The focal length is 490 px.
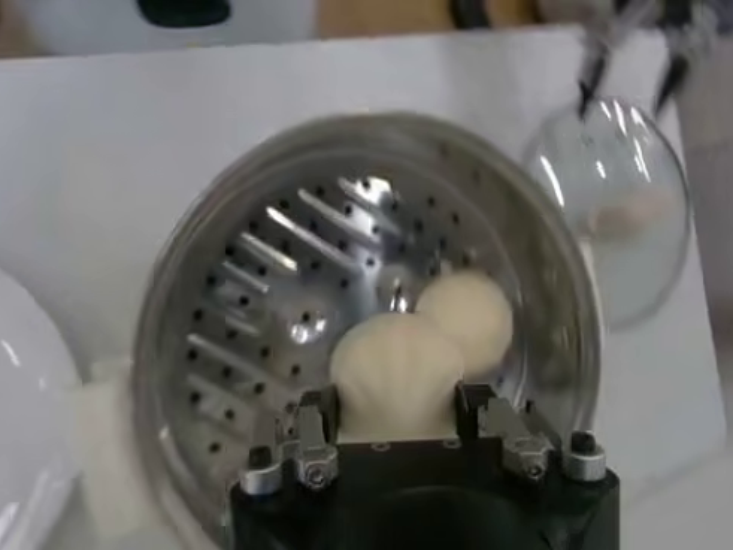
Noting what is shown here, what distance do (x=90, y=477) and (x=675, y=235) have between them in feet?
2.287

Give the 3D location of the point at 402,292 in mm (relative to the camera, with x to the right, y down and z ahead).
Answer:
(27, 13, 368)

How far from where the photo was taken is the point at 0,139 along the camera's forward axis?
0.400 meters

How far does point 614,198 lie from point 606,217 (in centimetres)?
6.5

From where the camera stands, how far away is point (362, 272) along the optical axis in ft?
1.174

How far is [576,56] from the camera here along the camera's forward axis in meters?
0.622

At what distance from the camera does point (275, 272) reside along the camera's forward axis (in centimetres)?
33.7

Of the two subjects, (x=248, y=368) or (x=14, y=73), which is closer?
(x=248, y=368)

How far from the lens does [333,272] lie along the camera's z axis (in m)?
0.351

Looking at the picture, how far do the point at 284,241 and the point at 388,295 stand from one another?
3.39 inches

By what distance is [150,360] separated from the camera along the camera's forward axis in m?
0.250

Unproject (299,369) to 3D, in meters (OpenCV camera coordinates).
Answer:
(-0.047, 0.066, 0.343)

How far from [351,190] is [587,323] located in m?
0.194

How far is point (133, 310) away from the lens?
0.439 meters

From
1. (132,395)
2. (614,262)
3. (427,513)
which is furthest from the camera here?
(614,262)

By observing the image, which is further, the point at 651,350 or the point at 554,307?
the point at 651,350

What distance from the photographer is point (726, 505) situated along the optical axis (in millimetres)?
569

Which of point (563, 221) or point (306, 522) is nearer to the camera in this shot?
point (306, 522)

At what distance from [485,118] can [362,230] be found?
30.0cm

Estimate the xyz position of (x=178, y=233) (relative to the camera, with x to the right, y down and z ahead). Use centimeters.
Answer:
(-9.5, -2.0, 24.8)

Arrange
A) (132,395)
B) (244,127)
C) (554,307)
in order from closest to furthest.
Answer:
1. (132,395)
2. (554,307)
3. (244,127)

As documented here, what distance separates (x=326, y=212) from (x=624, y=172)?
462mm

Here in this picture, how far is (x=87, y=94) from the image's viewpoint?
0.423 m
